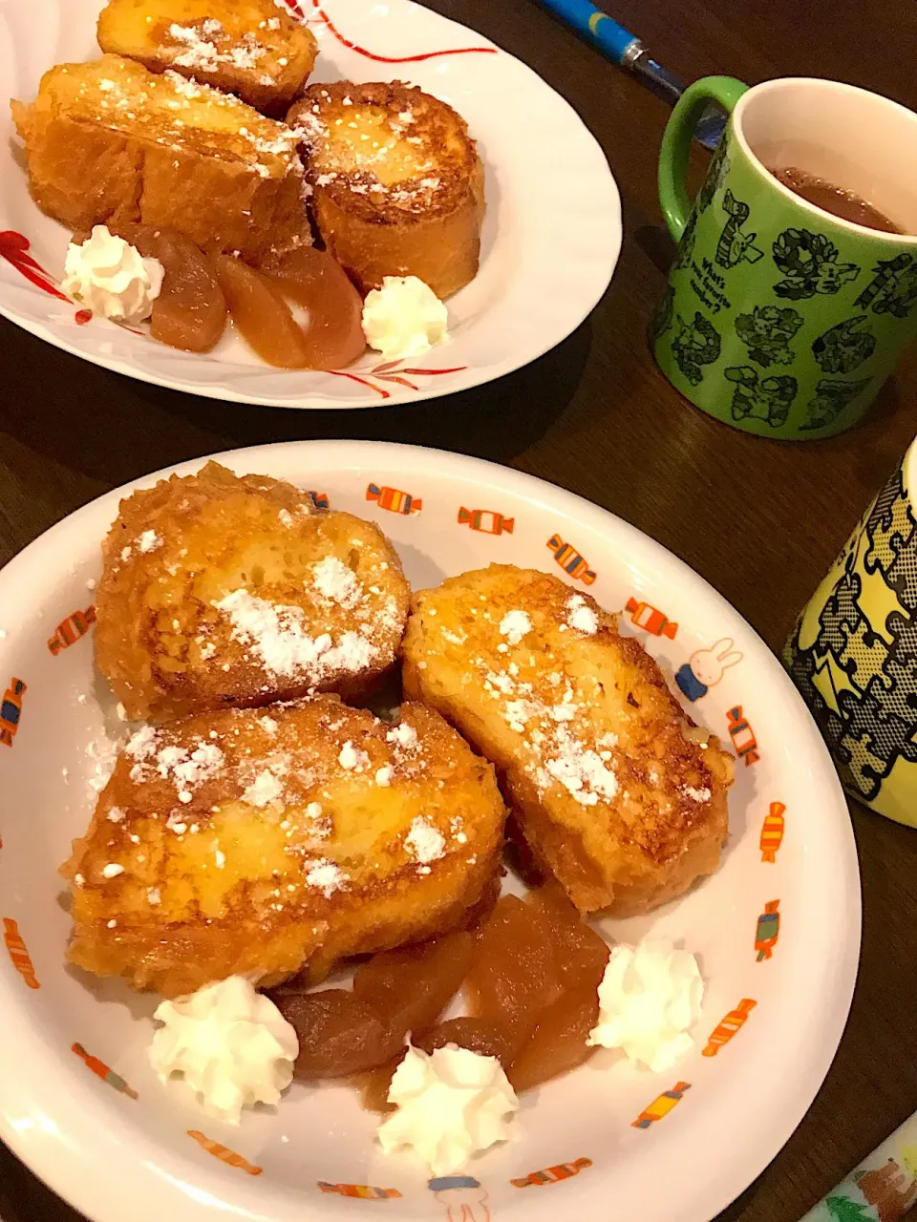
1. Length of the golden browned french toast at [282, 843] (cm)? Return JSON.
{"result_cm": 10.8}
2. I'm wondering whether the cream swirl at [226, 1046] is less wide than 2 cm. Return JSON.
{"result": false}
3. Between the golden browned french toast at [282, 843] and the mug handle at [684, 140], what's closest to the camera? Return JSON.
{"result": "golden browned french toast"}
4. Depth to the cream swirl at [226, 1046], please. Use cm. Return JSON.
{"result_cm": 34.3}
